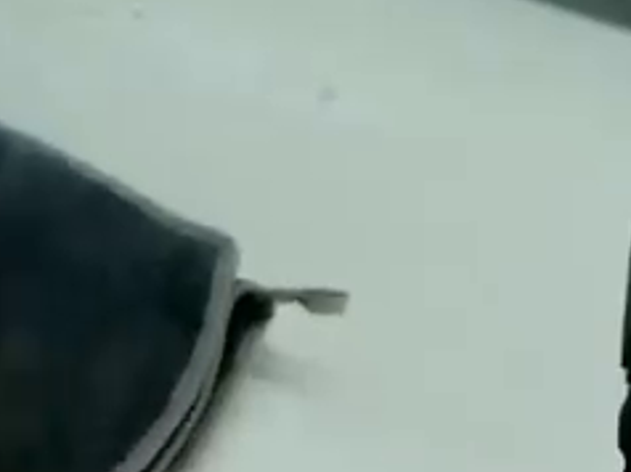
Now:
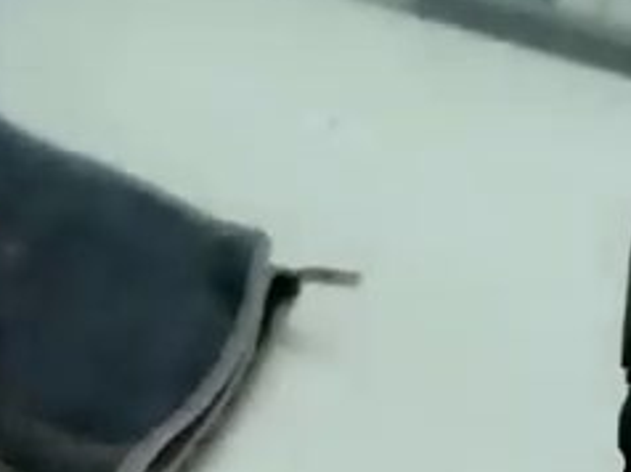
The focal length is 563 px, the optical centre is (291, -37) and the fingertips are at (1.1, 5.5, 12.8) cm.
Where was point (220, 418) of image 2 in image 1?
[169, 471]
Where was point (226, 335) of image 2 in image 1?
[178, 370]
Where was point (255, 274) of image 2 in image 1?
[219, 287]
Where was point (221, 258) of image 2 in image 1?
[178, 271]
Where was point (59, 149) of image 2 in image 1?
[7, 134]
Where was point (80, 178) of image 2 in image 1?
[28, 169]
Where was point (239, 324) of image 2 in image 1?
[198, 352]
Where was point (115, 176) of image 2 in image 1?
[67, 165]
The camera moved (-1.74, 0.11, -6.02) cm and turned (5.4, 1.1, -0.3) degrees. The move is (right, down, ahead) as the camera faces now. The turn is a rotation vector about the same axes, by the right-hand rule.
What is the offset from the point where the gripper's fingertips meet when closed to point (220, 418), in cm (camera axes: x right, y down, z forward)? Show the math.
Same point in image 1: (169, 471)
Lens distortion: too large to triangulate
Depth by eye ≈ 18.6 cm
Right of the camera ≈ -3.1 cm
Down from the camera ≈ 20.0 cm
From the fingertips = (right, down, depth) - fingertips = (-3.1, 20.0, 18.6) - (1.1, 5.5, 12.8) = (-4.2, 14.5, 5.8) cm
Between the fingers? no
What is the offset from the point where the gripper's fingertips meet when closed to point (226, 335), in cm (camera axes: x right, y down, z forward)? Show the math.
Same point in image 1: (178, 370)
Lens distortion: too large to triangulate
Depth by eye ≈ 21.4 cm
Right of the camera ≈ -3.0 cm
Down from the camera ≈ 16.9 cm
From the fingertips = (right, down, depth) - fingertips = (-3.0, 16.9, 21.4) - (1.1, 5.5, 12.8) = (-4.1, 11.4, 8.6) cm
Between the fingers? no
